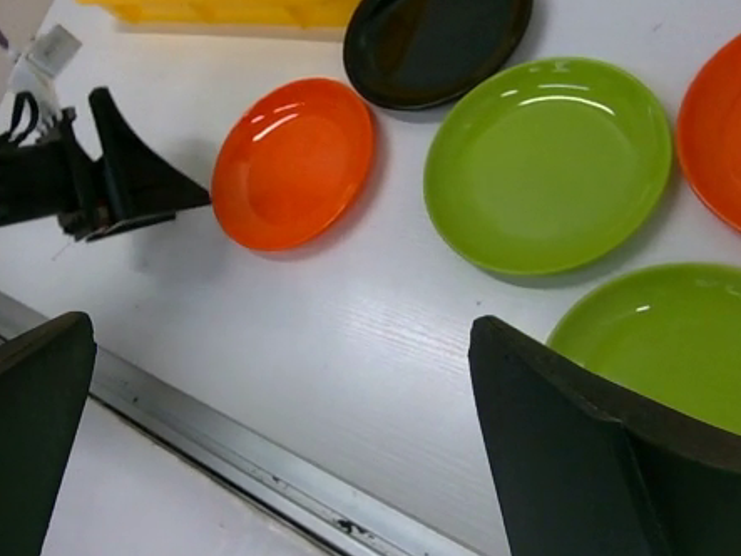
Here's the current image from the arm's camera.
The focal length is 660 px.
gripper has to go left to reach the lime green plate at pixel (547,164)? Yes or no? No
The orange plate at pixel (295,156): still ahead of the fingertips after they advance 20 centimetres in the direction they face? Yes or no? Yes
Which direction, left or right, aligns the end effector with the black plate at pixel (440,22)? right
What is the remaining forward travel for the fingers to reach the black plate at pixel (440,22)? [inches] 14.7
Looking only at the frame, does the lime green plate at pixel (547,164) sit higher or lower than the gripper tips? Higher
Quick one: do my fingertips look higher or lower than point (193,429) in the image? Higher
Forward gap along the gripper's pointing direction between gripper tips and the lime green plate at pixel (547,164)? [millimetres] 229
